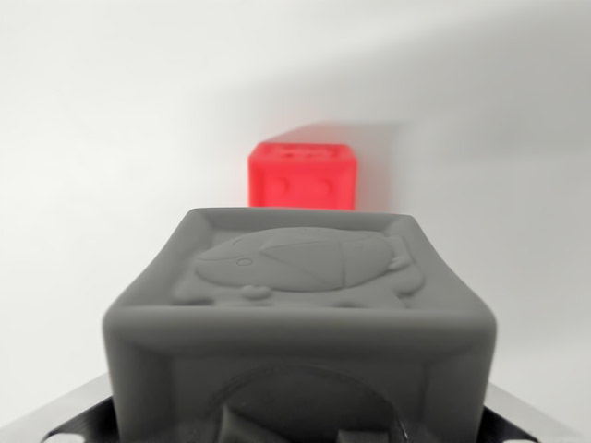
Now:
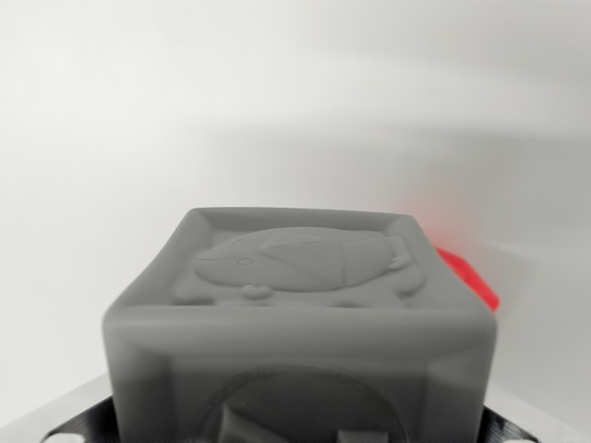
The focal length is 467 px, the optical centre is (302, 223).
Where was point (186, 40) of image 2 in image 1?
[15, 50]
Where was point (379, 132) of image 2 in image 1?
[213, 60]
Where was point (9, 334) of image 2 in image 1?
out of view
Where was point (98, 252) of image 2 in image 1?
[31, 265]
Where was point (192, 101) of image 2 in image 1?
[44, 100]
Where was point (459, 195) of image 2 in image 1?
[312, 87]
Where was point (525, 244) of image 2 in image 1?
[396, 108]
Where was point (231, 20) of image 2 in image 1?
[43, 16]
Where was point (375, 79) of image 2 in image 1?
[187, 13]
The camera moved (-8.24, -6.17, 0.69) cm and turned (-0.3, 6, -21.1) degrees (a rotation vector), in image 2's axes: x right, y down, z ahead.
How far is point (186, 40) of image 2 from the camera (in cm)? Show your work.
In image 1: (15, 50)
Lens distortion: small
With the camera's turn undone = (15, 50) rotated by (0.3, -6, 21.1) degrees = (34, -71)
Parallax in x = 34 - 186 = -152 px
Pixels from centre = 34 - 302 = -268 px
Depth = (focal length * move right - pixels from centre * move ahead) / parallax = (467 * (-8.24) - (-268) * 0.69) / (-152) = (-3848.08 - (-184.92)) / (-152) = -3663.16 / (-152) = 24.1 cm
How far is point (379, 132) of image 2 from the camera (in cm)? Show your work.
In image 1: (213, 60)
Lens distortion: small
With the camera's turn undone = (213, 60) rotated by (0.3, -6, 21.1) degrees = (229, 24)
Parallax in x = 229 - 379 = -150 px
Pixels from centre = 229 - 302 = -73 px
Depth = (focal length * move right - pixels from centre * move ahead) / parallax = (467 * (-8.24) - (-73) * 0.69) / (-150) = (-3848.08 - (-50.37)) / (-150) = -3797.71 / (-150) = 25.3 cm
